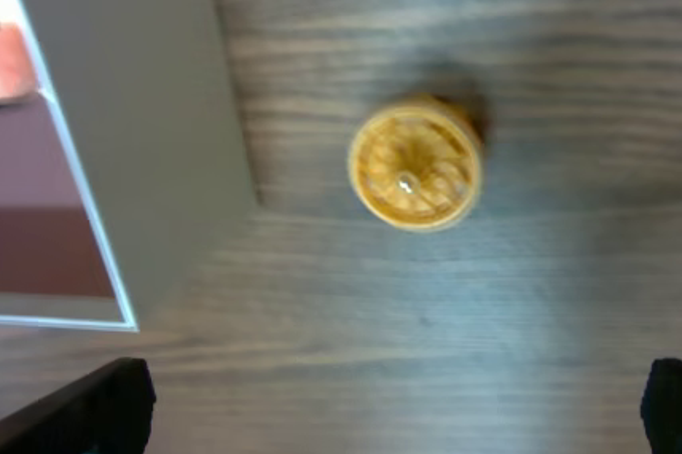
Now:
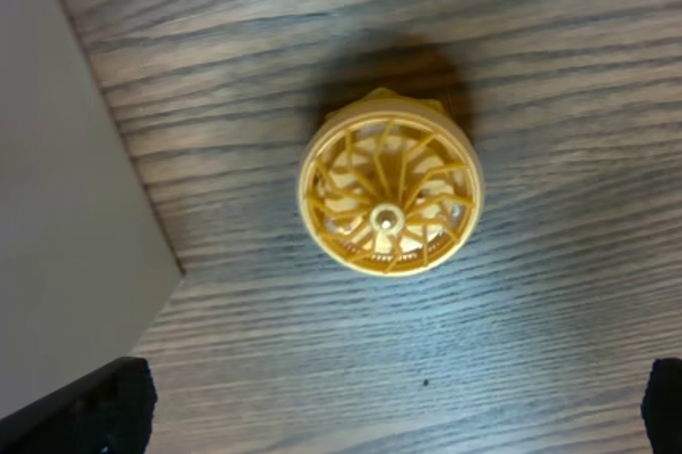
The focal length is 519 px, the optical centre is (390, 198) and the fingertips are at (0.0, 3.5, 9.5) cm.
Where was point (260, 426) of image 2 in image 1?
[293, 330]
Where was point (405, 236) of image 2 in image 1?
[419, 199]
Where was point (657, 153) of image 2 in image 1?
[626, 174]
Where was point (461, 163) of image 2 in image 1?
[466, 153]
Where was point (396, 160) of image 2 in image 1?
[418, 142]
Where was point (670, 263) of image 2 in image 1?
[627, 262]
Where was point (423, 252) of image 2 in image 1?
[430, 213]
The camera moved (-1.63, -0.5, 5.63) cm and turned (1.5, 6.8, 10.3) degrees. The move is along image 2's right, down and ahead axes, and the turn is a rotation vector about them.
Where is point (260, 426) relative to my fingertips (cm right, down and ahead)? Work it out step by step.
In image 1: (293, 330)
Lens distortion: small
With the camera's turn undone = (293, 330) rotated by (-1.5, -6.8, -10.3) degrees = (255, 370)
Shift in y = 370 − 426 = -56 px
Pixels from centre = 370 − 198 = 172 px
Depth = (focal length × move down − pixels from centre × move ahead) / shift = (519 × (-0.5) − 172 × 5.63) / (-56) = (-259.5 − 968.36) / (-56) = -1227.86 / (-56) = 21.9 cm
Right of the camera = (x − centre x) × depth / focal length = (260 − 390) × 21.9 / 519 = -5.5 cm
Down from the camera = (y − centre y) × depth / focal length = (426 − 198) × 21.9 / 519 = 9.6 cm
From the fingertips = (right, down, depth) − fingertips = (-5.5, 9.6, 21.9) − (0.0, 3.5, 9.5) = (-5.5, 6.1, 12.4) cm
If I closed now, would that point be between the fingertips? no
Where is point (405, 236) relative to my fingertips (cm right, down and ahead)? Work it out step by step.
In image 1: (419, 199)
Lens distortion: small
With the camera's turn undone = (419, 199) rotated by (-1.5, -6.8, -10.3) degrees = (359, 213)
Shift in x = 359 − 405 = -46 px
Pixels from centre = 359 − 390 = -31 px
Depth = (focal length × move right − pixels from centre × move ahead) / shift = (519 × (-1.63) − (-31) × 5.63) / (-46) = (-845.97 − (-174.53)) / (-46) = -671.44 / (-46) = 14.6 cm
Right of the camera = (x − centre x) × depth / focal length = (405 − 390) × 14.6 / 519 = 0.4 cm
Down from the camera = (y − centre y) × depth / focal length = (236 − 198) × 14.6 / 519 = 1.1 cm
From the fingertips = (right, down, depth) − fingertips = (0.4, 1.1, 14.6) − (0.0, 3.5, 9.5) = (0.4, -2.4, 5.1) cm
If I closed now, would that point be between the fingertips? no
